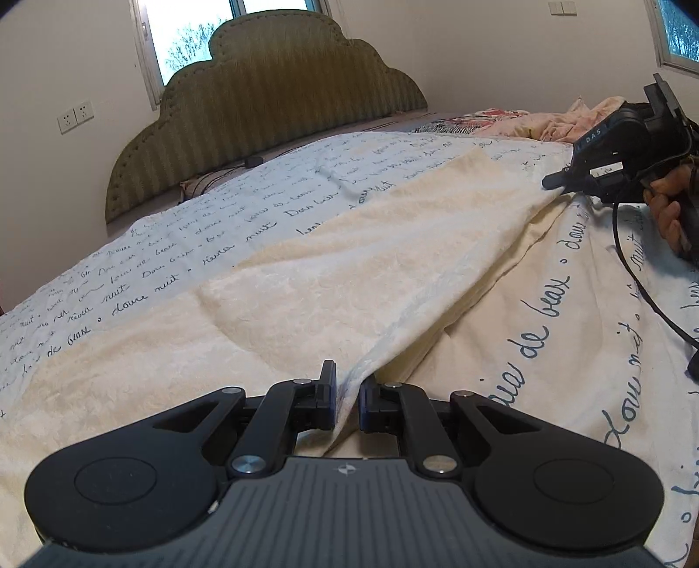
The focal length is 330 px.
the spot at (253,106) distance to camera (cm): 140.3
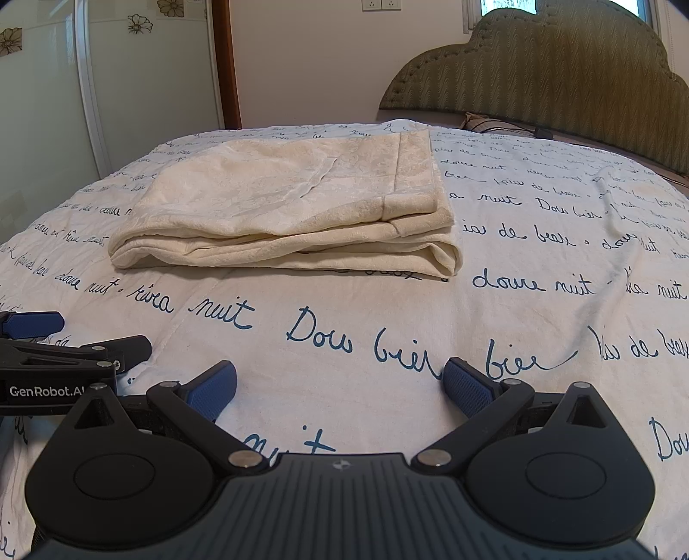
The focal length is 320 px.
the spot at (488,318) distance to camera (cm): 16.8
